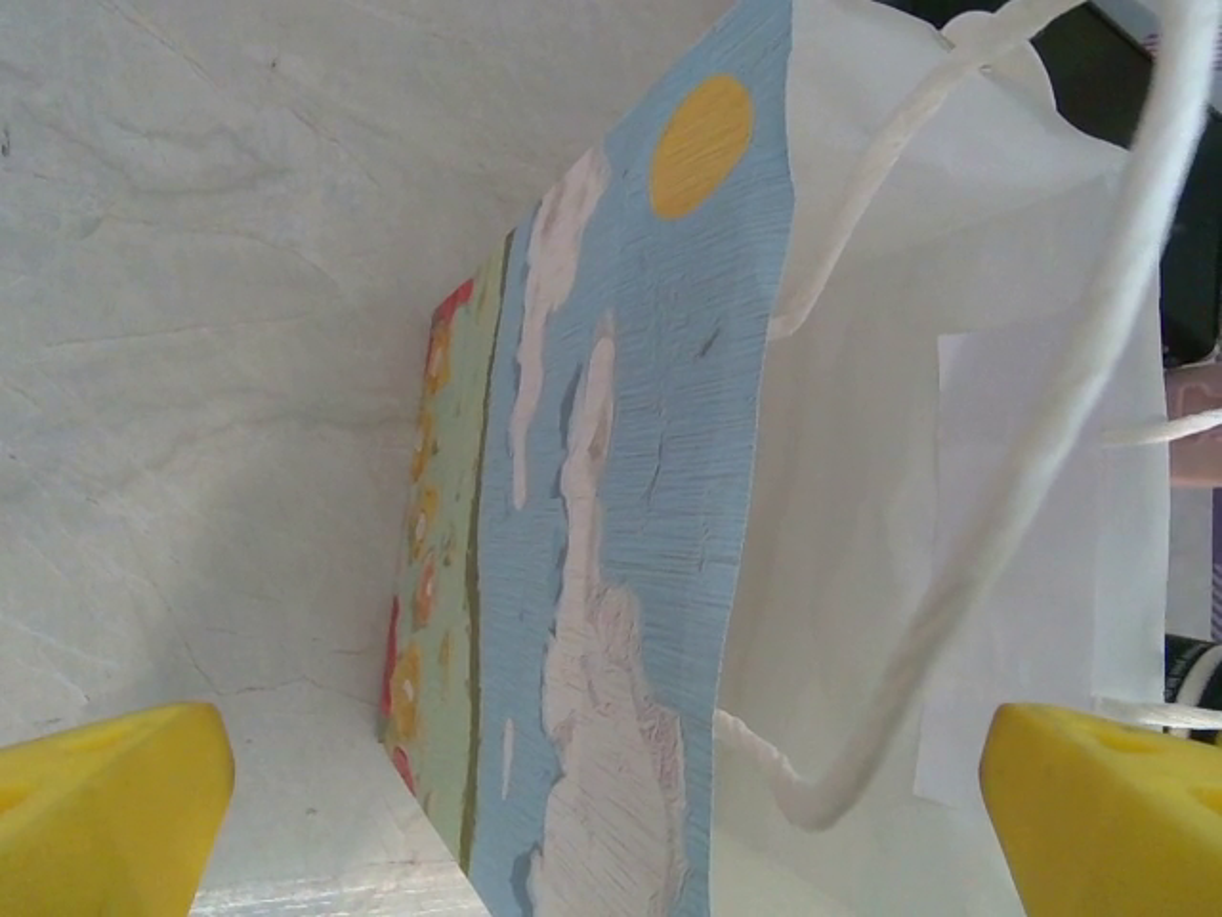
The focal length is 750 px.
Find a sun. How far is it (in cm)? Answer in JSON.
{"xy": [707, 138], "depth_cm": 14.7}
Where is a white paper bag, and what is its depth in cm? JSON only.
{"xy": [974, 249], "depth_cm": 21.5}
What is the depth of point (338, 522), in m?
0.347
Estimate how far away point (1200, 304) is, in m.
0.541
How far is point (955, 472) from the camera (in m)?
0.215
